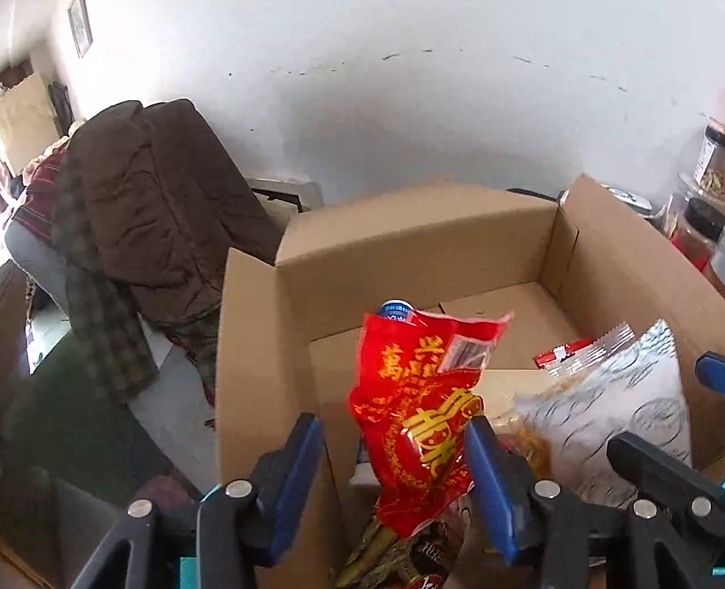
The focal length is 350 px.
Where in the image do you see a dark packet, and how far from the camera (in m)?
(408, 566), 0.113 m

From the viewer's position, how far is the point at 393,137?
1.850 ft

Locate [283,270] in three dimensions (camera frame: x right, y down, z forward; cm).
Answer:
(-5.5, -1.7, 24.0)

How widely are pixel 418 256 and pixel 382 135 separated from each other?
40.4 cm

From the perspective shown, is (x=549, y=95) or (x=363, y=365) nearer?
(x=363, y=365)

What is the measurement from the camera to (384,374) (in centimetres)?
12.6

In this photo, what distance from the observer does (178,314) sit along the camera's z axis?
0.59m

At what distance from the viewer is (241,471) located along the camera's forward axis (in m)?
0.11

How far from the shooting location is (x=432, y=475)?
0.390ft

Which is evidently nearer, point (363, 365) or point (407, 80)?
point (363, 365)

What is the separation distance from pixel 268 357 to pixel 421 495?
0.10 metres

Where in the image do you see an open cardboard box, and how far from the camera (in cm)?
(425, 243), 25.4 cm

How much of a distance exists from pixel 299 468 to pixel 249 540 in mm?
29

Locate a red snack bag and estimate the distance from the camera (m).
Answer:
(425, 401), 0.134 m

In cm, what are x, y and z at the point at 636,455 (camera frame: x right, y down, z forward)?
(9.1, 5.1, 8.0)

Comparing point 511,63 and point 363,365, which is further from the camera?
point 511,63

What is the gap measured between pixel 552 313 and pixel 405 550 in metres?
0.24

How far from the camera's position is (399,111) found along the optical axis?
1.716 ft

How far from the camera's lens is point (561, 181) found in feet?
1.41

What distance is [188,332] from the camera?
613mm
